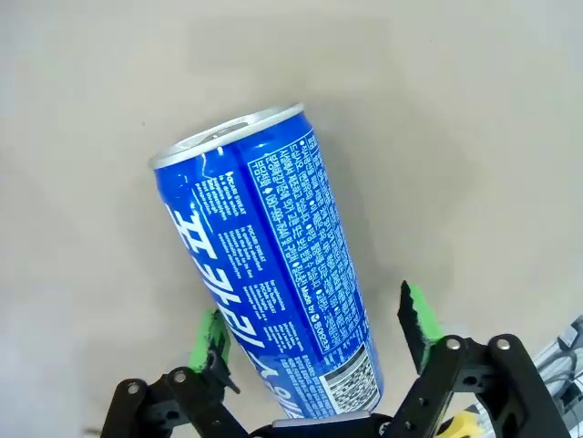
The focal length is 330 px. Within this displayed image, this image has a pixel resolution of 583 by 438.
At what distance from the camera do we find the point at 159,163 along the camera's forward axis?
3.35 inches

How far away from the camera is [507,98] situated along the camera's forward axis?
123mm

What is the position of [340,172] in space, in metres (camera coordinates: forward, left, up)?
(0.133, -0.020, 0.021)

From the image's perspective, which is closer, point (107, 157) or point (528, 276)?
point (107, 157)

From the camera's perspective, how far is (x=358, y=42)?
112 mm

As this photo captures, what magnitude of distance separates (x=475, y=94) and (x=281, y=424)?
0.146 meters

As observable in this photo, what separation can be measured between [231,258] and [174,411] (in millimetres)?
55

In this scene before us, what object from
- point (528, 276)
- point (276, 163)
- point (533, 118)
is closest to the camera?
point (276, 163)

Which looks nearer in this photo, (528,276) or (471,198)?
(471,198)

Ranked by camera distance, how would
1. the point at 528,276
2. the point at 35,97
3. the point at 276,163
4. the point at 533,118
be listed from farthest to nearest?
the point at 528,276 → the point at 533,118 → the point at 35,97 → the point at 276,163

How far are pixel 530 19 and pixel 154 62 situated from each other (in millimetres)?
174

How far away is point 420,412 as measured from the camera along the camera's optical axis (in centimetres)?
6.8

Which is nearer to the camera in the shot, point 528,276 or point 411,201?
point 411,201

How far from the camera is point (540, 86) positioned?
121 mm

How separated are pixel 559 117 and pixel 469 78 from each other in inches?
2.63

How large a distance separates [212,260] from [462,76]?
0.124m

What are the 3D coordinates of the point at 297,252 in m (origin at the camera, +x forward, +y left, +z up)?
(0.091, -0.002, -0.008)

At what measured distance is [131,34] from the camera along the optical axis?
103 mm

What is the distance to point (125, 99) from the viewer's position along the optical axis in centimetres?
11.3

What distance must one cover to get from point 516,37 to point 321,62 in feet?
0.323

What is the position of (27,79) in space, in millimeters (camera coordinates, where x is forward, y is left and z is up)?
(102, 118, 64)

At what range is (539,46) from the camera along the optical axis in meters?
0.113

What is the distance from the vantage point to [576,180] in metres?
0.143
